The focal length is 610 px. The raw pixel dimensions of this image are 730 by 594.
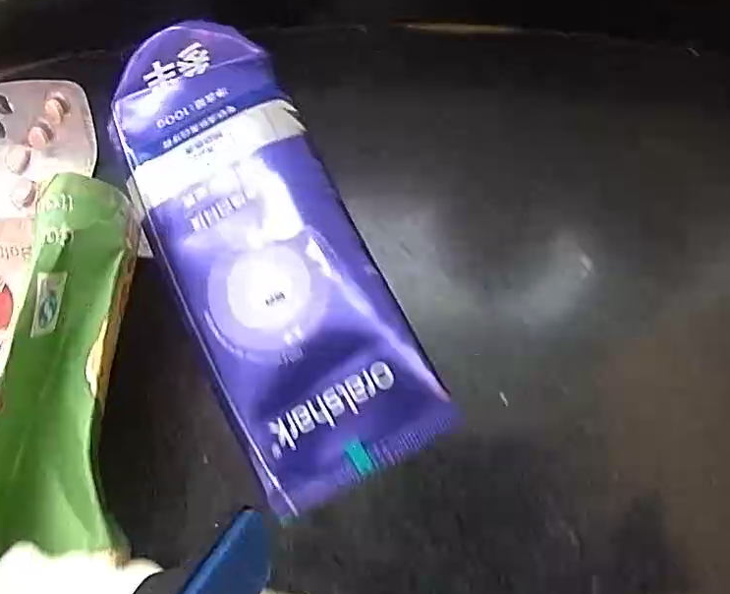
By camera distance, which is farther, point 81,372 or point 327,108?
point 327,108

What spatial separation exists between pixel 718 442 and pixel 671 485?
18 mm

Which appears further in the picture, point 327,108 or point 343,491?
point 327,108

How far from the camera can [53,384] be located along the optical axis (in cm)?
15.1

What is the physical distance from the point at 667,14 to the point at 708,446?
132 mm

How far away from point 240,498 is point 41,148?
142mm

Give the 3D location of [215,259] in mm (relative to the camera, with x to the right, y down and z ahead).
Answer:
(-39, -10, 155)

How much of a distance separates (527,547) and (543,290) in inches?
2.70

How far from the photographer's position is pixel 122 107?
0.170 metres

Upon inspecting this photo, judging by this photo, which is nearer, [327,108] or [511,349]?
[511,349]

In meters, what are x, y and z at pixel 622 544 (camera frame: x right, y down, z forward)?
(0.064, 0.064, 0.136)

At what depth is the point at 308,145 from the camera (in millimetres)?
165

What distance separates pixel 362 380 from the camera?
0.146 m

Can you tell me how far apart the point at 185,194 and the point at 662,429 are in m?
0.143

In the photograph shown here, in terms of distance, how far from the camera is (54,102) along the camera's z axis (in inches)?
7.60

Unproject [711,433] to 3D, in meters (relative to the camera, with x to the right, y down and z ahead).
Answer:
(0.091, 0.036, 0.139)

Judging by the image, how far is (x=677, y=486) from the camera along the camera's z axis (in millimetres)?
137

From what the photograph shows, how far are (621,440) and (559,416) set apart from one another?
0.70 inches

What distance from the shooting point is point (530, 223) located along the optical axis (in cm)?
16.5

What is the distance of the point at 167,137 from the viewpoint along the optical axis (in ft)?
0.536

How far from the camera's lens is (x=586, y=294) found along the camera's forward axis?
0.156 metres
